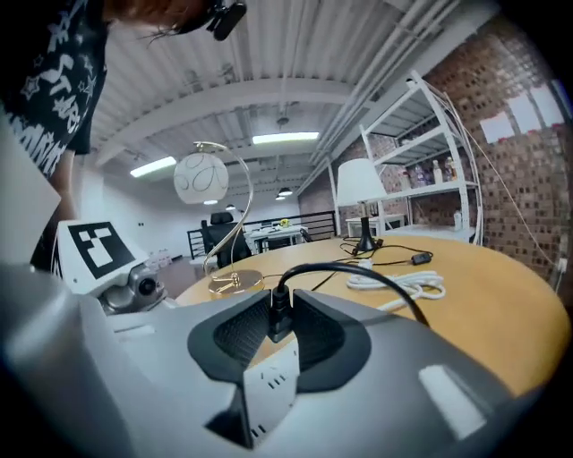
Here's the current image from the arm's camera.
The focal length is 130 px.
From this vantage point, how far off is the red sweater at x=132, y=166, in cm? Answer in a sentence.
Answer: I can't answer that: there isn't a red sweater in the photo.
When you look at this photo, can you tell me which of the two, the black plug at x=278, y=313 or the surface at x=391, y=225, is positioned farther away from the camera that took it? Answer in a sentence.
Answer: Comparing the black plug at x=278, y=313 with the surface at x=391, y=225, the object at greater depth is the surface at x=391, y=225.
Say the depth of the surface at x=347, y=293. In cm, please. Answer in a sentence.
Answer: The scene depth at the surface at x=347, y=293 is 24.2 cm.
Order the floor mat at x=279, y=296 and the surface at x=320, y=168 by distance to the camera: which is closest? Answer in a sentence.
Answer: I can't tell, because I don't see any floor mat.
